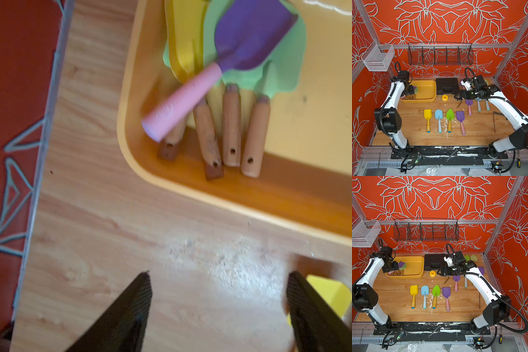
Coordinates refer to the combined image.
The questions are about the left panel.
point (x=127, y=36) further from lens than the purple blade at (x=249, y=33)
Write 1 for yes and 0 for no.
1
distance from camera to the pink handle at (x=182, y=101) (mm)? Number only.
201
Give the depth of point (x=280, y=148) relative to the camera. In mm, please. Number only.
225
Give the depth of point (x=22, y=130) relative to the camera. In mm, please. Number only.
324
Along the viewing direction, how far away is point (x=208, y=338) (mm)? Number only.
288
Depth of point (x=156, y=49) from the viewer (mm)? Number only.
212
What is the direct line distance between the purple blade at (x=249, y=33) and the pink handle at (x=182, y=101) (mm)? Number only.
107
